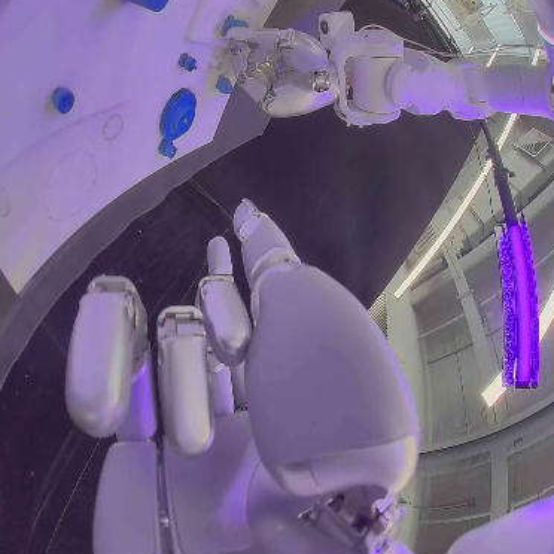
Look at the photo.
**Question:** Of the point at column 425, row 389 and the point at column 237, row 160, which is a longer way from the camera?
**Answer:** The point at column 425, row 389

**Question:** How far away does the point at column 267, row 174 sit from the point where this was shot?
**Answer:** 99.6cm

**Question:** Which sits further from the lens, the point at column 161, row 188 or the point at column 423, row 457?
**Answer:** The point at column 423, row 457

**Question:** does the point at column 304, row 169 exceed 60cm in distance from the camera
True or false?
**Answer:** True

